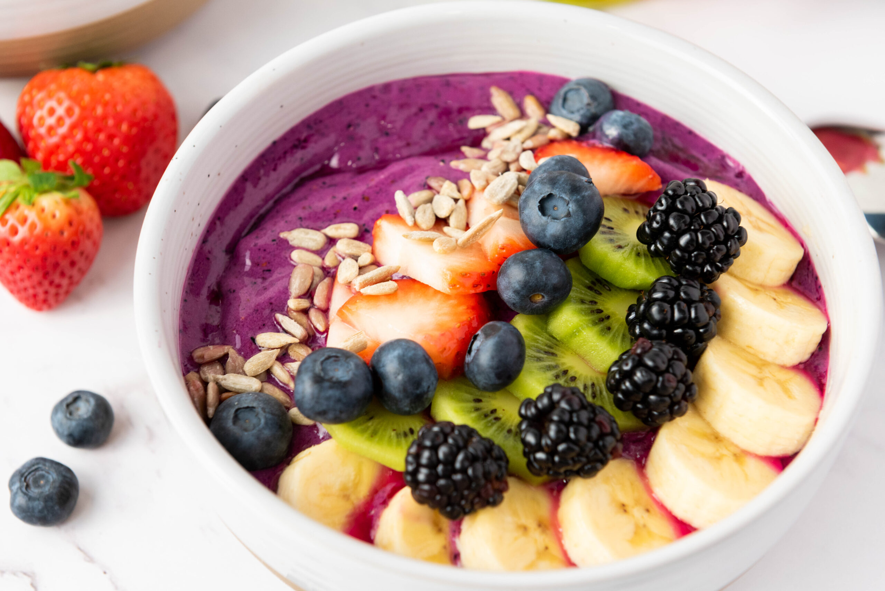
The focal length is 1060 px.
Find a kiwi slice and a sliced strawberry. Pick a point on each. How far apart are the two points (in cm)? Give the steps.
Kiwi slice: pixel (561, 371), depth ≈ 22.4 cm
Sliced strawberry: pixel (419, 321), depth ≈ 23.0 cm
Gap across the image ≈ 3.2 cm
Depth gap = 23.0 - 22.4 = 0.6 cm
Total distance = √(gap across the image² + depth gap²) = √(3.2² + 0.6²) = 3.3 cm
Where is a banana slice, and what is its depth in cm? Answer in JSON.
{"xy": [702, 471], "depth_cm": 20.9}
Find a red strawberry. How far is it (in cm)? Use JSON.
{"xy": [102, 129], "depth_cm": 28.7}
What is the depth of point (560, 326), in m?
0.23
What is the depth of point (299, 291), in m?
0.24
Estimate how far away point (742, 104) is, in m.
0.24
